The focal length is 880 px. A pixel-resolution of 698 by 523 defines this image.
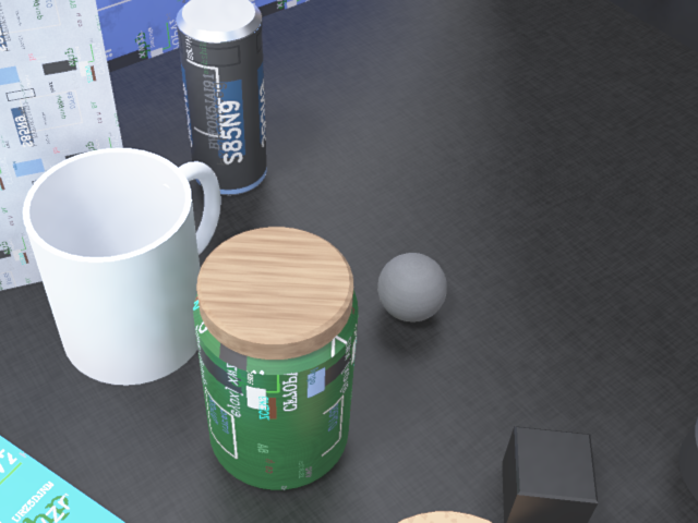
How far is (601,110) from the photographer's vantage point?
28.13 inches

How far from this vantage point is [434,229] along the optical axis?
24.18 inches

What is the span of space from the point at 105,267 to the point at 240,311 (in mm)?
93

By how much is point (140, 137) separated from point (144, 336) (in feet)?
0.756

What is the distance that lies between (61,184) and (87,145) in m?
0.029

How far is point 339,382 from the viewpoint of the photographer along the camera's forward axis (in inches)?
16.64

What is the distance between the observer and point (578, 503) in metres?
0.438

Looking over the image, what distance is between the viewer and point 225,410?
16.79 inches

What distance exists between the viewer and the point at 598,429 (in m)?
0.509

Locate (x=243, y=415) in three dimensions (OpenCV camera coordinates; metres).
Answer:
(-0.050, 0.074, 0.420)

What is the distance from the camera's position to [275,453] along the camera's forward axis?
441mm

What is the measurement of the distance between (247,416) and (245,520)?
7.5 centimetres

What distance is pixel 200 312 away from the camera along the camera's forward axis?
0.402 meters

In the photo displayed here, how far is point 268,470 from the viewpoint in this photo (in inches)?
17.82

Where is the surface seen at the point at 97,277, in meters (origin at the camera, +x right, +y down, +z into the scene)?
(-0.128, 0.008, 0.445)

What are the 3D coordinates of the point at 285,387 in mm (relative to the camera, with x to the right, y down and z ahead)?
(-29, 57, 399)

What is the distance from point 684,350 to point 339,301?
266 mm

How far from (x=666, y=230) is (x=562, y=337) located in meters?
0.132
